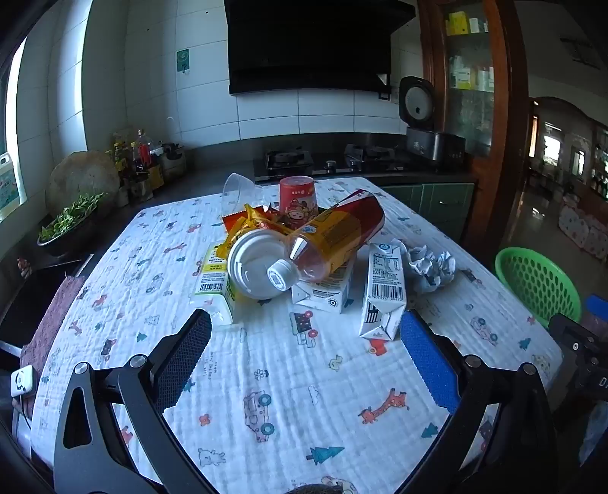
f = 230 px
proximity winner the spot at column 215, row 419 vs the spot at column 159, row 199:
the spot at column 215, row 419
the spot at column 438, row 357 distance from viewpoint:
0.07 m
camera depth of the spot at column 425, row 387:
0.18 m
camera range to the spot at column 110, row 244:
0.48 m
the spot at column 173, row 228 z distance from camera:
0.51 m
